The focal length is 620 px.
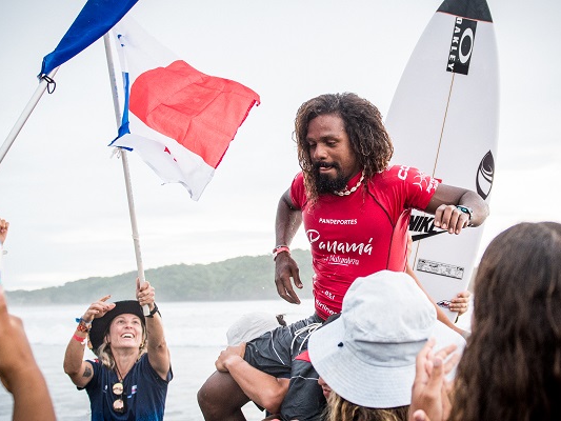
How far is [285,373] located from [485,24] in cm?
382

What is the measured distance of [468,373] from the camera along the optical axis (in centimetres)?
140

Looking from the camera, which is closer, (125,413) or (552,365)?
(552,365)

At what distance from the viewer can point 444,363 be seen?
62.8 inches

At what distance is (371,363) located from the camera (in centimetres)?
194

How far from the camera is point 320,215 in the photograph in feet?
10.6

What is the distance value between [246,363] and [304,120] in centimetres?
131

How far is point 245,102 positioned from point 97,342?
1.96m

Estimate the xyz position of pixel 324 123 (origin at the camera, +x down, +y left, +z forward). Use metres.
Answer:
(-0.45, -0.23, 3.23)

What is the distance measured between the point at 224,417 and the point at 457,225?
5.16 feet

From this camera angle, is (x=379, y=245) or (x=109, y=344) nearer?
(x=379, y=245)

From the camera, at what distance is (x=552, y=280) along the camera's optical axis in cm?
127

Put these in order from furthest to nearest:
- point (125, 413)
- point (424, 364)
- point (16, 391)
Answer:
point (125, 413), point (424, 364), point (16, 391)

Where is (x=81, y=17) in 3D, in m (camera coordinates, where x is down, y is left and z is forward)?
(-1.16, 1.20, 3.71)

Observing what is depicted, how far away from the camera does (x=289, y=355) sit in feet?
10.4

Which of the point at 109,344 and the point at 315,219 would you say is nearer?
the point at 315,219

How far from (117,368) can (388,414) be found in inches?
102

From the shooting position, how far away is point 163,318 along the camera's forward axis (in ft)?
64.3

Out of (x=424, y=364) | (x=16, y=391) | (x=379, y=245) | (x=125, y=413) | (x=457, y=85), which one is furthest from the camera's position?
(x=457, y=85)

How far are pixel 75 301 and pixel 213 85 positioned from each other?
2606 cm

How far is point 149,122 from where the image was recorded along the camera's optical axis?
4.07 m

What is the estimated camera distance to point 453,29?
17.9ft

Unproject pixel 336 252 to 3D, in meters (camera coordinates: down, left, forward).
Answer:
(0.21, -0.28, 3.15)
